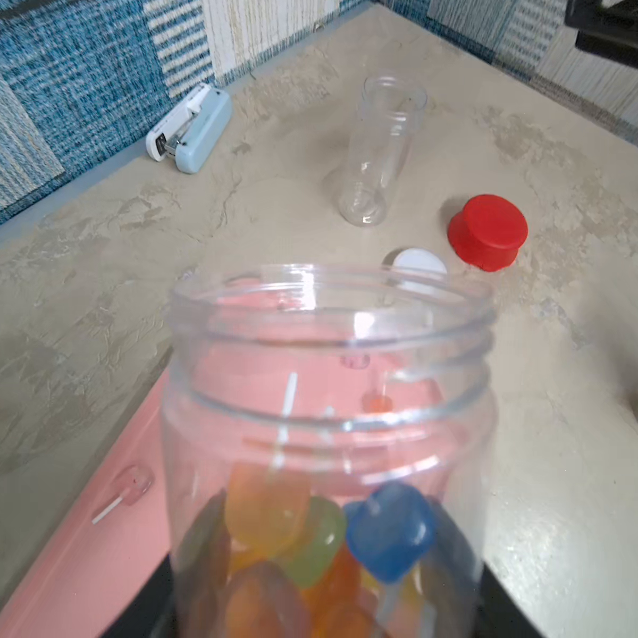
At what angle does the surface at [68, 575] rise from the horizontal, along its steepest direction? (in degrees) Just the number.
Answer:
1
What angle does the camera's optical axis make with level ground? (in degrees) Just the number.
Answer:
64
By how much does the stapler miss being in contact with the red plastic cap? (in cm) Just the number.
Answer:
25.2
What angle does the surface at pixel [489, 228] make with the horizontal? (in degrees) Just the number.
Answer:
6
